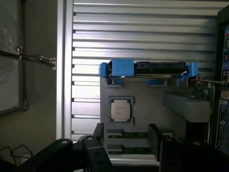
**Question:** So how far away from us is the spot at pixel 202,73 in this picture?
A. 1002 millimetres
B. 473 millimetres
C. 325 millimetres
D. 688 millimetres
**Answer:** C

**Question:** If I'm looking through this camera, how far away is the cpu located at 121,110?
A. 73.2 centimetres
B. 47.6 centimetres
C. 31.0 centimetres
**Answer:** C

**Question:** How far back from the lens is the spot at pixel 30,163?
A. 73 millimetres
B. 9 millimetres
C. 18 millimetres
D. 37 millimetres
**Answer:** A

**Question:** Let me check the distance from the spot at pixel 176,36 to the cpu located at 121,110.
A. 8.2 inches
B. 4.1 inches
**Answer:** A

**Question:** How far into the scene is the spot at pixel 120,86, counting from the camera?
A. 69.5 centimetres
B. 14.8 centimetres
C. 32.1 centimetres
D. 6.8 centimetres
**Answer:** C

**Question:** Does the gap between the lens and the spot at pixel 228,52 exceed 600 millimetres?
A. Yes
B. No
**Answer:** B

